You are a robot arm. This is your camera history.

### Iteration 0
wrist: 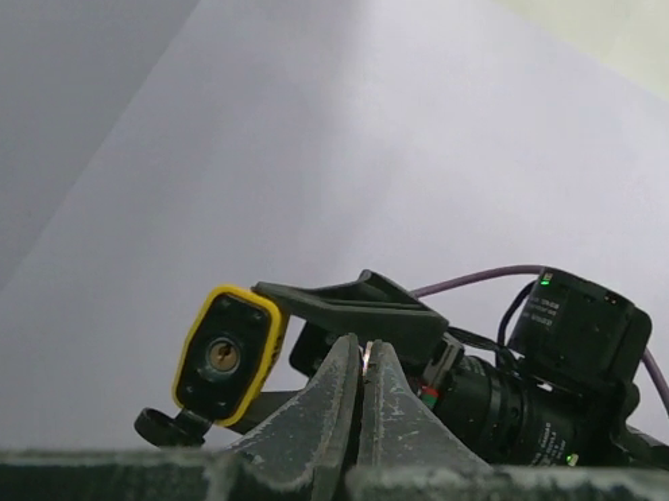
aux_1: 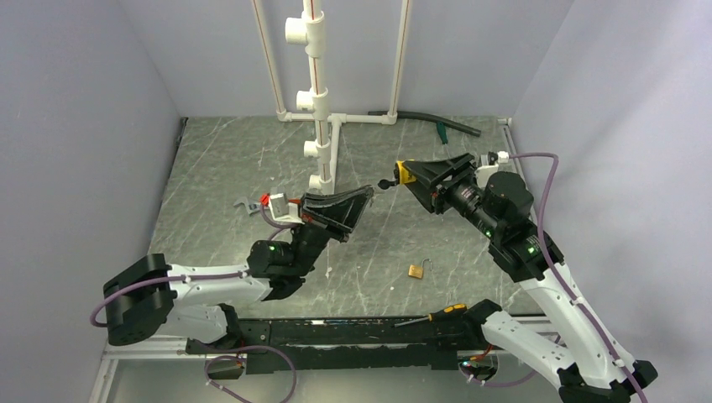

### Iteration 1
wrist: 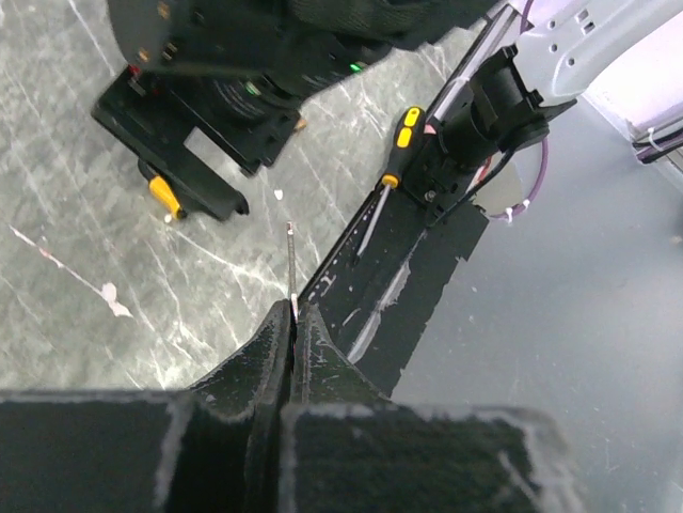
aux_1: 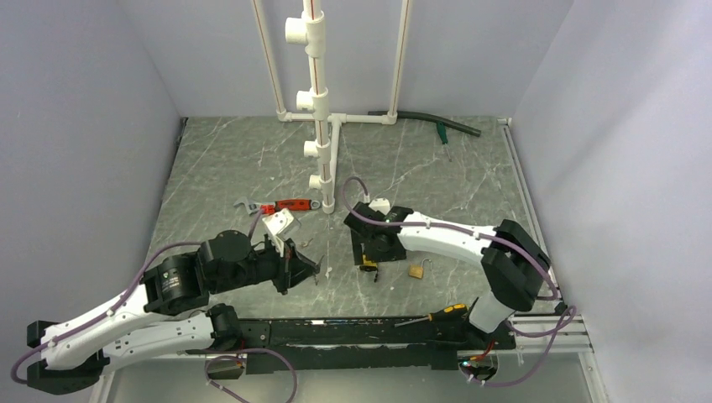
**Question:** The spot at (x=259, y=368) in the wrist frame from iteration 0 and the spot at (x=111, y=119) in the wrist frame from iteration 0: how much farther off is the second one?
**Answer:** 0.640 metres.

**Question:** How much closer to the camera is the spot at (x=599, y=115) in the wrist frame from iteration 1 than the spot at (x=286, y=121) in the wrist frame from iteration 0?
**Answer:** 0.113 metres.

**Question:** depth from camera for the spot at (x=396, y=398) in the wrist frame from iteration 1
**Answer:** 0.434 metres.

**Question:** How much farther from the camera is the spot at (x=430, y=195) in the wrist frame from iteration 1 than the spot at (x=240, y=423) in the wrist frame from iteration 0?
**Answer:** 0.276 metres.

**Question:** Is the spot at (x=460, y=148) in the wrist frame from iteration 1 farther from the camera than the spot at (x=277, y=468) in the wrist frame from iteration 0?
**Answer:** Yep.

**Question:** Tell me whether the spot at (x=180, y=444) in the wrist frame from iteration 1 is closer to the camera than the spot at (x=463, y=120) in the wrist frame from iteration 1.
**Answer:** Yep.

